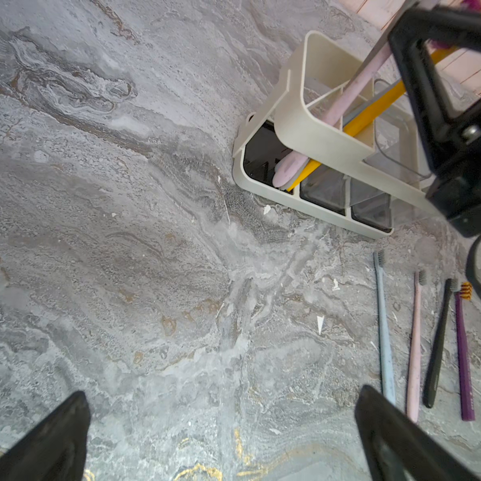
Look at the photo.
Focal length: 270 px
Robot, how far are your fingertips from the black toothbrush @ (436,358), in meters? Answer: about 0.388 m
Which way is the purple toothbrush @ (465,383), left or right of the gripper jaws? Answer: right
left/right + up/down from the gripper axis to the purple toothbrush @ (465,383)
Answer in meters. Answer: 0.331 m right; 0.232 m down
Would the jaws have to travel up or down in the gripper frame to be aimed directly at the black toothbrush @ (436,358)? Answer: down
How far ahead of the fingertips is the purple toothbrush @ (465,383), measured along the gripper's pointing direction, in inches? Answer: about 7.2 in
